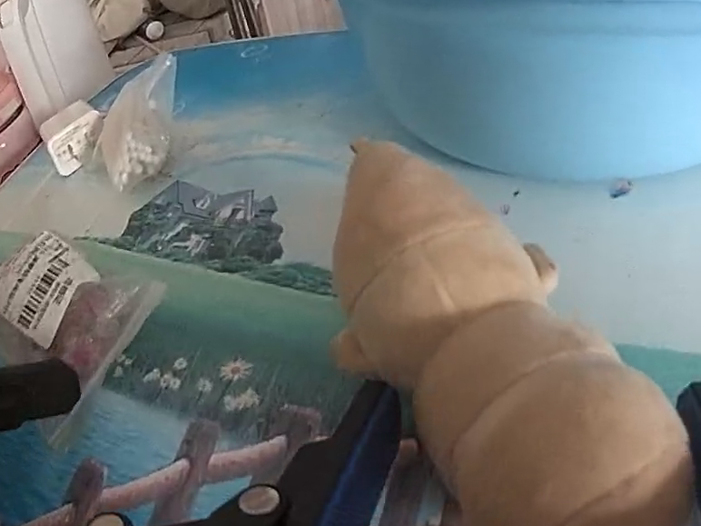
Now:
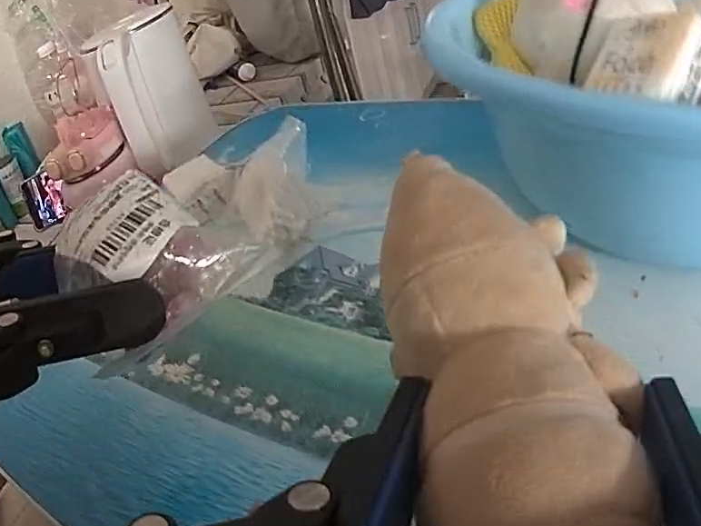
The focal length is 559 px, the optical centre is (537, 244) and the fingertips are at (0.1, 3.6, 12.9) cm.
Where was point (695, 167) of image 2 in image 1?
[569, 48]
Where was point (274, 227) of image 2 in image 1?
[129, 162]
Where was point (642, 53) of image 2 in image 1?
out of view
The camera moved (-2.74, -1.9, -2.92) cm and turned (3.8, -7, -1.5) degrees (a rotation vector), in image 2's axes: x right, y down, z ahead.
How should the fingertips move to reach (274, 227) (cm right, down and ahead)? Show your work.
In image 1: (129, 162)
Lens distortion: too large to triangulate
Depth by eye ≈ 25.2 cm
Right of the camera ≈ -12.9 cm
Down from the camera ≈ -0.8 cm
From the fingertips = (right, down, depth) - fingertips = (-12.9, -0.8, 25.2) - (0.1, 3.6, 12.9) = (-13.0, -4.4, 12.3) cm
If I closed now, would that point be between the fingertips? no
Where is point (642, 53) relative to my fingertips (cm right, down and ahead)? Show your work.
In image 1: out of view, so can't triangulate
Depth by eye ≈ 19.4 cm
Right of the camera ≈ 3.9 cm
Down from the camera ≈ -7.0 cm
From the fingertips = (right, down, depth) - fingertips = (3.9, -7.0, 19.4) - (0.1, 3.6, 12.9) = (3.8, -10.6, 6.5) cm
If I closed now, would that point be between the fingertips? no
